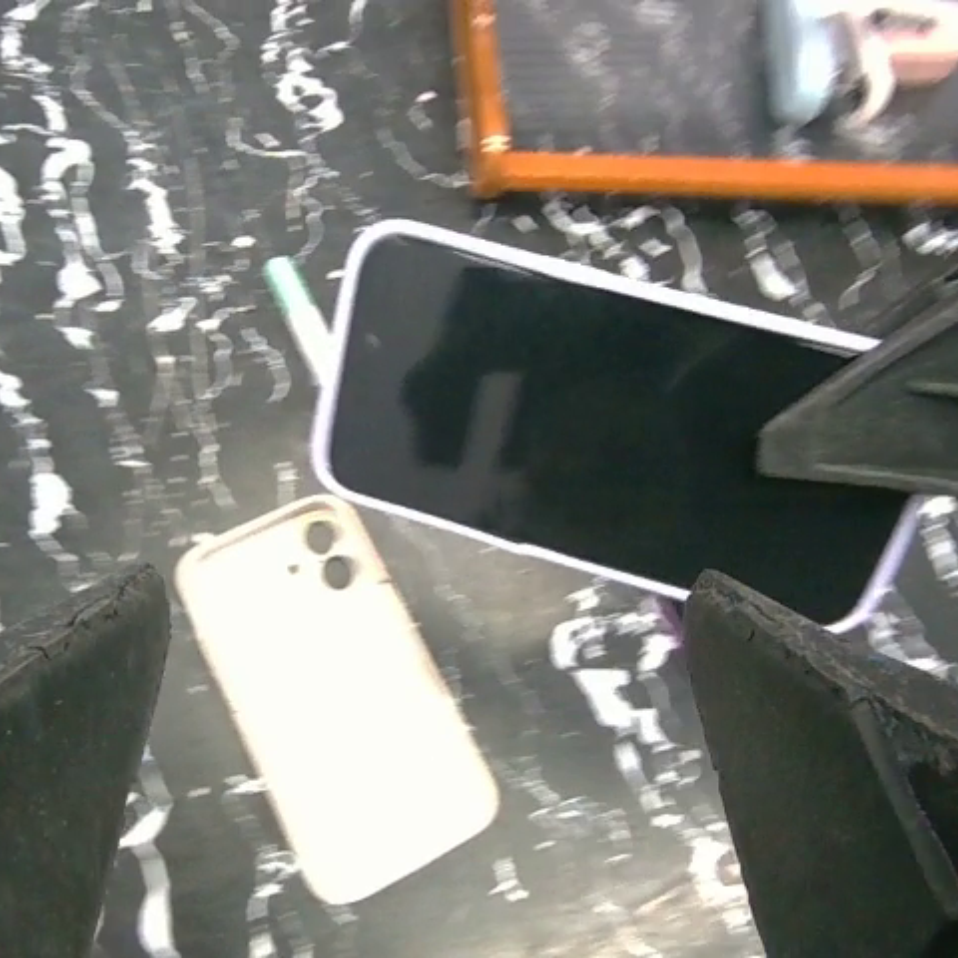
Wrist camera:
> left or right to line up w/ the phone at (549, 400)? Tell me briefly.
Should be right.
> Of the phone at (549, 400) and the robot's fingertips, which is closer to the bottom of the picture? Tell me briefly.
The robot's fingertips are nearer the bottom of the picture than the phone at (549, 400).
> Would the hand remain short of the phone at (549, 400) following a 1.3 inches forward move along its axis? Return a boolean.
True
